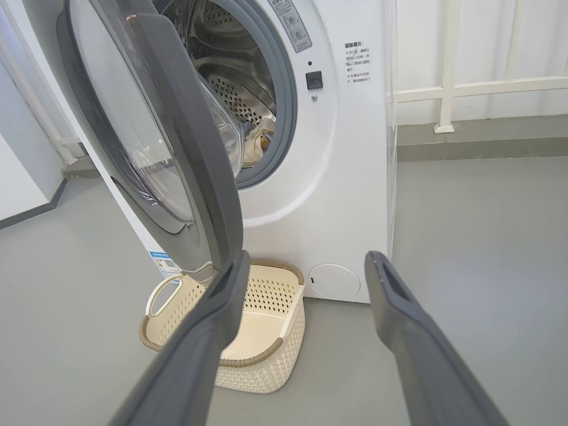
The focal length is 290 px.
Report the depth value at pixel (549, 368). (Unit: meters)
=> 0.404
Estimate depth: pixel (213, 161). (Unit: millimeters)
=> 211
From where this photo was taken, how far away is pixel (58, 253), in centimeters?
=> 109.0
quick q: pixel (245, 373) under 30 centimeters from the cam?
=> no
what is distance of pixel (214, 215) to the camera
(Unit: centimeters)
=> 23.2
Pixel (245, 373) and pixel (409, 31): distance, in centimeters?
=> 116.9
